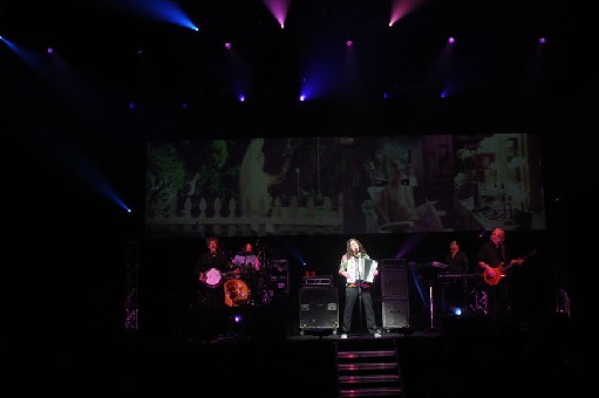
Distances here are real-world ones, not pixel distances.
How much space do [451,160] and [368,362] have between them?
5007 mm

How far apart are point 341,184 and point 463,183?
245 centimetres

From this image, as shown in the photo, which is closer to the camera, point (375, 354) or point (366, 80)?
point (375, 354)

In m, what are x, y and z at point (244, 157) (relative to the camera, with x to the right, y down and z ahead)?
(-1.13, -0.86, 12.37)

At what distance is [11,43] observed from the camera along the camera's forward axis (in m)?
10.9

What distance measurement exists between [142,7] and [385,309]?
255 inches

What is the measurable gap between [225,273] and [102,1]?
4900mm

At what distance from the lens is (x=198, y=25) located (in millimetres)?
10205

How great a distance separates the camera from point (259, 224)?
12.1 meters

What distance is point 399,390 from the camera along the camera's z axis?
26.8ft

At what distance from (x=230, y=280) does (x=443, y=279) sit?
3.89 metres

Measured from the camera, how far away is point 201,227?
39.7 feet

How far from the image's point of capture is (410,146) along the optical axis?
12160mm

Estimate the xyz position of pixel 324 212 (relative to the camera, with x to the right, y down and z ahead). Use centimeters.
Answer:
(50, 27, 1205)

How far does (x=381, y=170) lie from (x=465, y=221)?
1.97 meters

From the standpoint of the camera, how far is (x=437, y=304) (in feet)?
37.3

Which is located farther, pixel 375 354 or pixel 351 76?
pixel 351 76

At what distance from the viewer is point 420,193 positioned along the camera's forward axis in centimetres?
1197

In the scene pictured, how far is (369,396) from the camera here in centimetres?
812

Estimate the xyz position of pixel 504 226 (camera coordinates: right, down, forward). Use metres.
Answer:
(4.07, 0.55, 11.75)

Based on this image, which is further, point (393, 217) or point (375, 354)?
point (393, 217)
